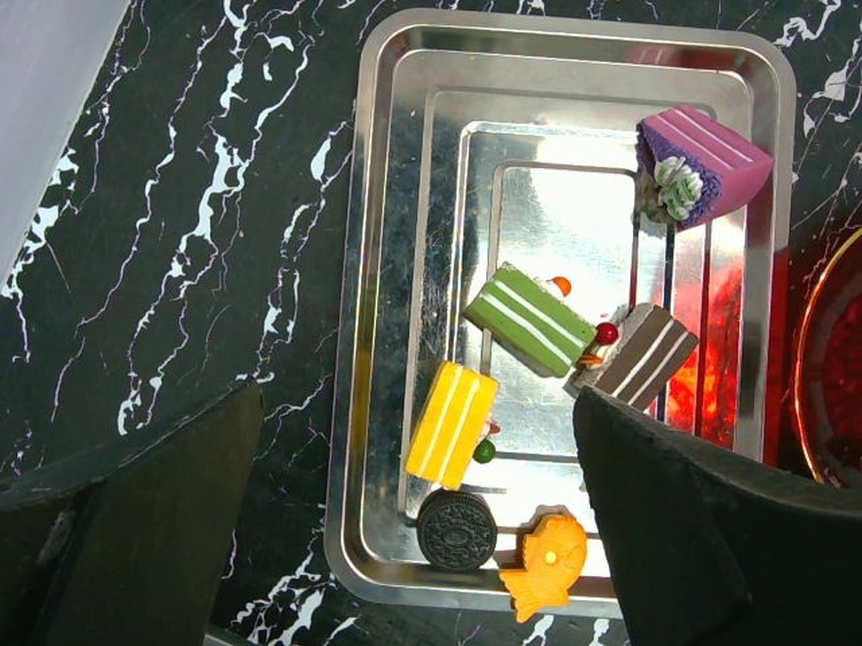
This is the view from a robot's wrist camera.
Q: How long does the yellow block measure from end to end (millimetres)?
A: 62mm
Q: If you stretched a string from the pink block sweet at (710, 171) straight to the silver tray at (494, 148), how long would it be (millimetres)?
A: 117mm
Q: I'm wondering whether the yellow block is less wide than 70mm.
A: yes
